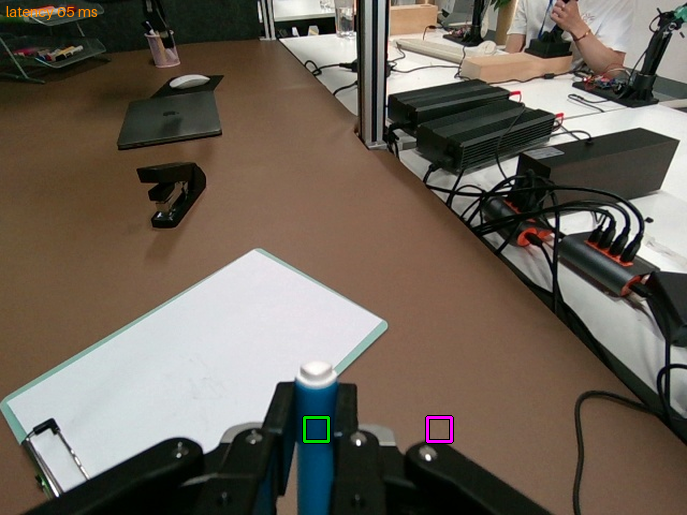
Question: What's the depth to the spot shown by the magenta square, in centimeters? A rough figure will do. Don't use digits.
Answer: thirty-five centimetres

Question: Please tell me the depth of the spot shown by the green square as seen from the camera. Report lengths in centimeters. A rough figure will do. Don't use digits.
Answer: fourteen centimetres

